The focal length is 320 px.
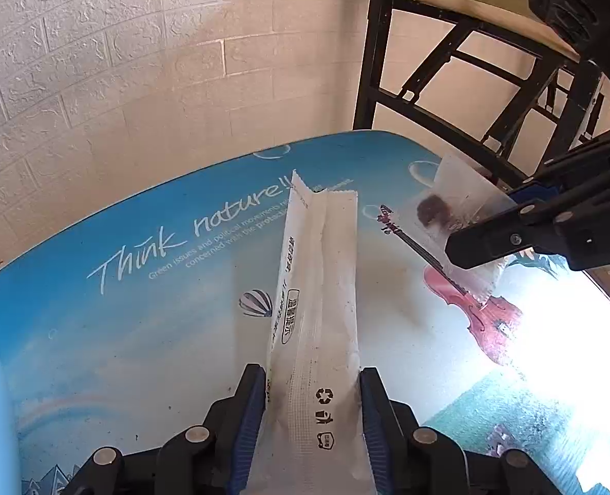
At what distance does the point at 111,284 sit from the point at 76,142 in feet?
1.455

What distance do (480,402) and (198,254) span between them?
0.168 meters

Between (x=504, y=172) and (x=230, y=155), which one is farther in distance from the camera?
(x=230, y=155)

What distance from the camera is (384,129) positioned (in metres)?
0.815

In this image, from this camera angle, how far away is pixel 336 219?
0.178m

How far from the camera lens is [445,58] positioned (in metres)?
0.460

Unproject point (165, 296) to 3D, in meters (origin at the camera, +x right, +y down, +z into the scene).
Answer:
(-0.074, 0.024, 0.154)

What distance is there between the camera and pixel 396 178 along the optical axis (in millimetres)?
244

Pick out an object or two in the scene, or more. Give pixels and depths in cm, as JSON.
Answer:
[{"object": "long white sachet", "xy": [313, 358], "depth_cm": 11.7}, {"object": "desk", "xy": [108, 338], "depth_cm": 13.4}]

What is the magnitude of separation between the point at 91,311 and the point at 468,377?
19.9 cm

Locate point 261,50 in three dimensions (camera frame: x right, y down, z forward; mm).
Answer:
(-84, -380, 515)

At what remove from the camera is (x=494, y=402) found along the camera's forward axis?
4.44 inches

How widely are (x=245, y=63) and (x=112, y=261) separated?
49.7cm

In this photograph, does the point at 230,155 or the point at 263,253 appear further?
the point at 230,155

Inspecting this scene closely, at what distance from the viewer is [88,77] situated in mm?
370

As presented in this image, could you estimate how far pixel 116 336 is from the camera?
0.135m

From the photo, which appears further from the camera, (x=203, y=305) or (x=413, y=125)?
(x=413, y=125)

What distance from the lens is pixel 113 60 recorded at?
14.92 inches
